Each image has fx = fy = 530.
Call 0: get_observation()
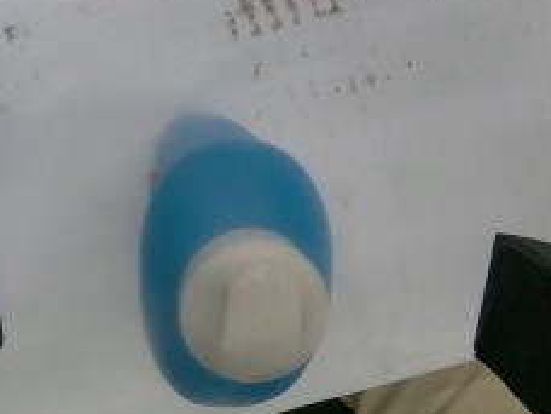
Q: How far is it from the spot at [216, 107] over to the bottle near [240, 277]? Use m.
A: 0.190 meters
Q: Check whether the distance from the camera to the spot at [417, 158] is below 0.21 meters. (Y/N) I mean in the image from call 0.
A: N
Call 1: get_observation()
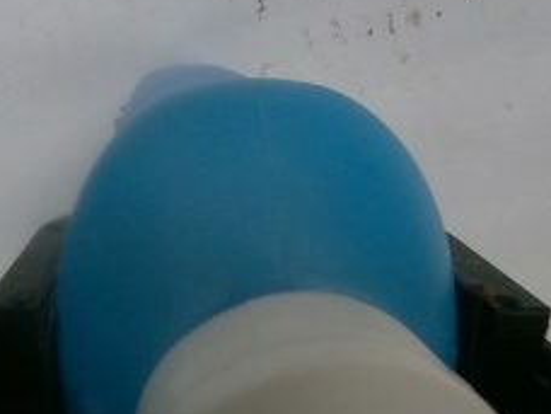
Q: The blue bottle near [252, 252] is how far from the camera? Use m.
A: 0.071 meters
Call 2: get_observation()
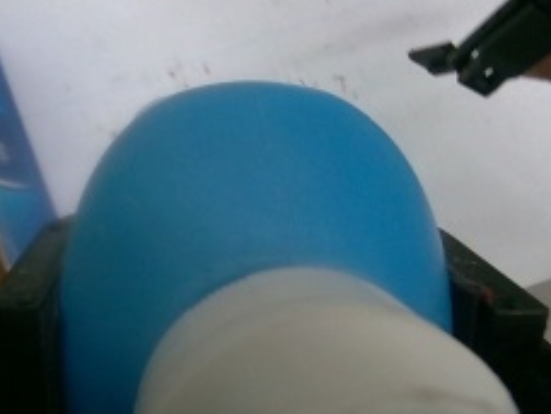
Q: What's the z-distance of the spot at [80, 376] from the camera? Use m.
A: 0.070 meters
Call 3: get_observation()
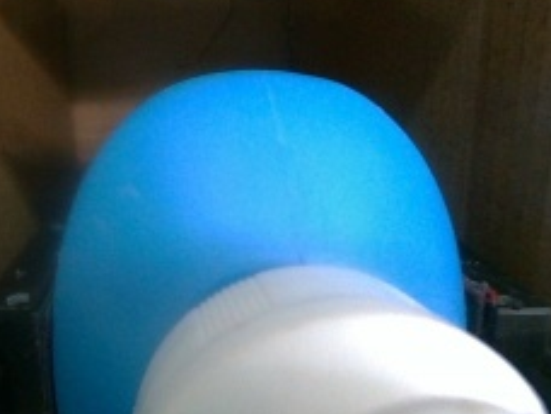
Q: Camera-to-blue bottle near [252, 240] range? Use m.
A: 0.077 meters
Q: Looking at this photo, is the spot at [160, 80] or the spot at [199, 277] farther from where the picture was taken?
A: the spot at [160, 80]
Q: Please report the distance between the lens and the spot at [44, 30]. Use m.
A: 0.164 meters
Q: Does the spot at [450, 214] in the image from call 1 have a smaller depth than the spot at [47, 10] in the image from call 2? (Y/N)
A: Y
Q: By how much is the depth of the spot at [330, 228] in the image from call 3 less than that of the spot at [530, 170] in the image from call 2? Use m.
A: 0.458 meters
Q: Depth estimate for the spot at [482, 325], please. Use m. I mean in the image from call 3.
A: 0.095 meters
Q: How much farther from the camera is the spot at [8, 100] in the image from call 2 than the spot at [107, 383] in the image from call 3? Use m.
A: 0.338 meters
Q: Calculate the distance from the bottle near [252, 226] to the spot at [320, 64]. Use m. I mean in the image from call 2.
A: 0.443 meters
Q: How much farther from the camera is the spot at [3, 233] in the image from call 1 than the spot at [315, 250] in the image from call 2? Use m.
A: 0.130 meters
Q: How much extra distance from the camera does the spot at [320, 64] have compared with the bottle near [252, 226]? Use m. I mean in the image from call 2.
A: 0.421 meters
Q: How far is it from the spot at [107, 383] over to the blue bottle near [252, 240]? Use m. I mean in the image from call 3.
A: 0.032 meters
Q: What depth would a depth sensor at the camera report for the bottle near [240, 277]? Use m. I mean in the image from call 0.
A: 0.104 meters
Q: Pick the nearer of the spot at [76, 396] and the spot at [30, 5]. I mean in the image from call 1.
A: the spot at [76, 396]
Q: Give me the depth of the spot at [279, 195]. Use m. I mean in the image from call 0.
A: 0.135 meters
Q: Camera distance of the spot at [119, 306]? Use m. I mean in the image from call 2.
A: 0.068 meters
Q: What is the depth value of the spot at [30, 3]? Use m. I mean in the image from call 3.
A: 0.150 meters
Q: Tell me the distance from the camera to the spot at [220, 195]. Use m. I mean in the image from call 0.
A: 0.129 meters
